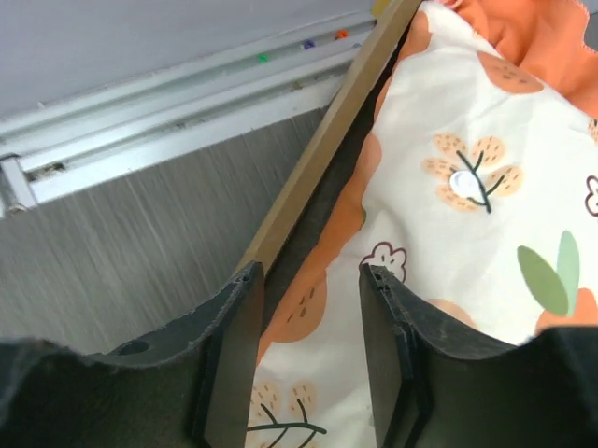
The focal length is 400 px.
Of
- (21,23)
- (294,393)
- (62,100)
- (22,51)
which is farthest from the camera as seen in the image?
(62,100)

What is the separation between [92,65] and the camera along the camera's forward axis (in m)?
0.279

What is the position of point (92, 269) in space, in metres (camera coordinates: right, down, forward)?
(-0.135, 0.030, 0.272)

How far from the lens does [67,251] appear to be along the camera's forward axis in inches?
10.64

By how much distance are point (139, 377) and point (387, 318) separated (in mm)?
68

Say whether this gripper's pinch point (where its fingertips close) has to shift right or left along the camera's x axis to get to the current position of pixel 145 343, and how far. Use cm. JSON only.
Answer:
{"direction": "left", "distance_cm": 3.7}

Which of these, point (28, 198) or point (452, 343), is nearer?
point (452, 343)

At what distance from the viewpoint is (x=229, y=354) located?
0.316 feet

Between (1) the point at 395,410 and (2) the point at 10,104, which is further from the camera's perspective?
(2) the point at 10,104

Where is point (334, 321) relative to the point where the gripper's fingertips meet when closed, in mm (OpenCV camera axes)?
(8, 23, 22)

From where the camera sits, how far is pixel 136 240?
27.9 centimetres

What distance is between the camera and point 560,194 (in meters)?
0.166

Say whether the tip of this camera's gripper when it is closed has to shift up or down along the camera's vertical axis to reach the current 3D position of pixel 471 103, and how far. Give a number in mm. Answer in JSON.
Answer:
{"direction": "up", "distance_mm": 76}

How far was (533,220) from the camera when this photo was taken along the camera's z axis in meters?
0.162

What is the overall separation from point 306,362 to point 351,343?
0.021 meters

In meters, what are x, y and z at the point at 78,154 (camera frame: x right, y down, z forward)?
(-0.156, -0.050, 0.296)

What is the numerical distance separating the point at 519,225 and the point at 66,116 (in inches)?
12.11

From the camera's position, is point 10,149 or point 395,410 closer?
point 395,410

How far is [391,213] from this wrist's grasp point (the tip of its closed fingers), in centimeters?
4.8

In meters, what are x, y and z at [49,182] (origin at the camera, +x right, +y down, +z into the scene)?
(-0.172, -0.029, 0.288)

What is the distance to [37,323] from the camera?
265 mm

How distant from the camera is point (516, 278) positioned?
0.502 feet

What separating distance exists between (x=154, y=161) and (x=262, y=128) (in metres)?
0.081

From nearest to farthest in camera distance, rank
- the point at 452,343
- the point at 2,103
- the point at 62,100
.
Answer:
the point at 452,343
the point at 2,103
the point at 62,100

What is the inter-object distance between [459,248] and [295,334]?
0.078m

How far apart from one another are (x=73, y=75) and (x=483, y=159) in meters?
0.266

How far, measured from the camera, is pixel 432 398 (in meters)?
0.068
